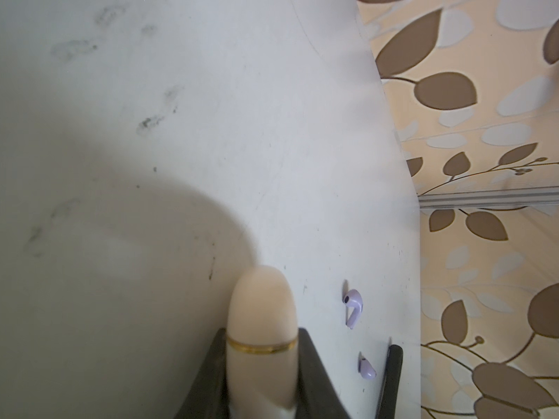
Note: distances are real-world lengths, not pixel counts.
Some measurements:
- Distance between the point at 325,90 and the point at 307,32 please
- Best guess: 42 millimetres.
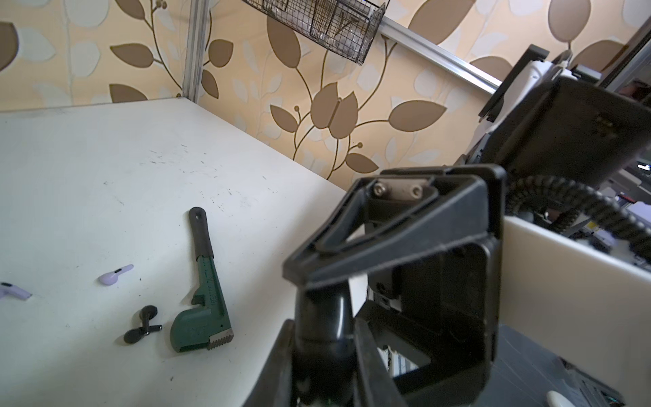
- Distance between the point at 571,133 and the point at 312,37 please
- Best guess: 560 millimetres.
